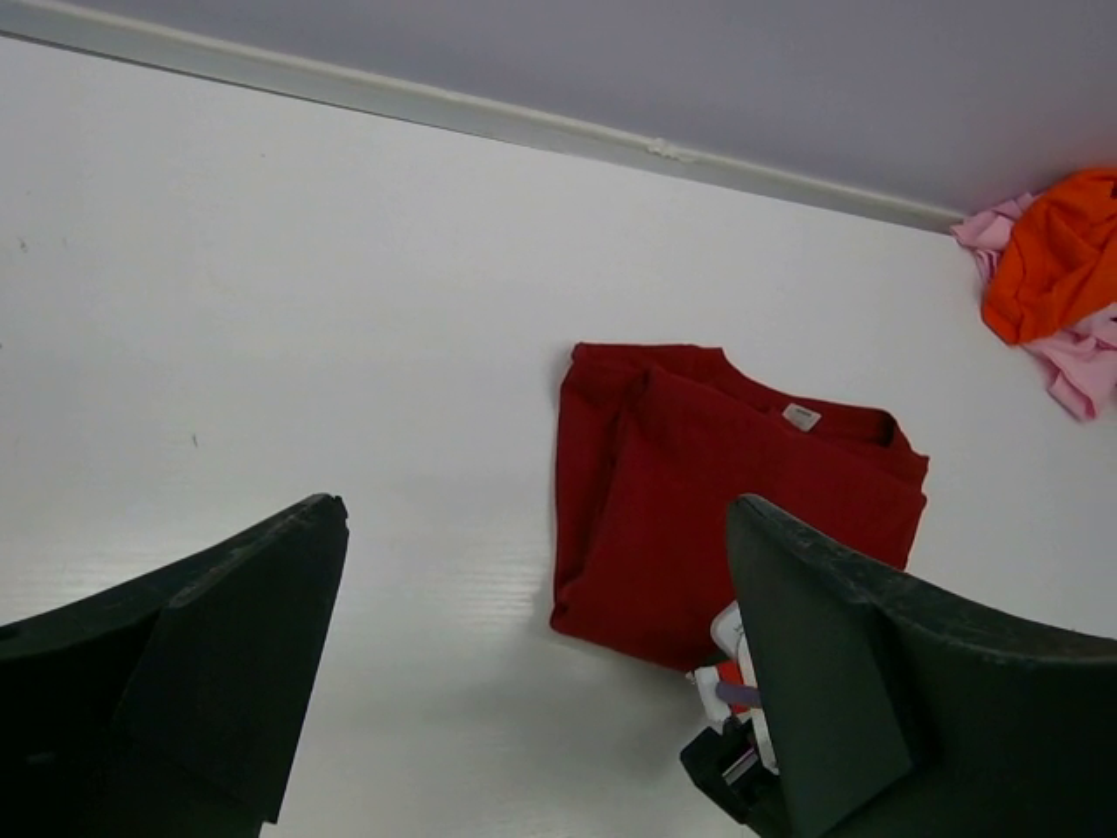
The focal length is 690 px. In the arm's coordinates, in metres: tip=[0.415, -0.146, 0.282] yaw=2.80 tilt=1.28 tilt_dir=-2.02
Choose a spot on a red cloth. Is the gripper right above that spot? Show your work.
Red cloth: at (669, 435)
Spot straight below the gripper: (395, 618)
Gap right in the image ≈ 0.158 m
Gap up in the image ≈ 0.116 m
Image right, in the arm's axes = (cos(yaw), sin(yaw)) = (cos(2.80), sin(2.80)) = (-0.942, 0.335)
Image up, in the arm's axes = (-sin(yaw), cos(yaw)) = (-0.335, -0.942)
Move = gap right × image right + gap up × image up = 0.158 × (-0.942, 0.335) + 0.116 × (-0.335, -0.942) = (-0.188, -0.056) m
New position = tip + move = (0.415, -0.146) + (-0.188, -0.056) = (0.227, -0.202) m
Length of the move = √((-0.188)² + (-0.056)²) = 0.196 m
Lined up (within 0.02 m)? 0.196 ≥ 0.02, so no
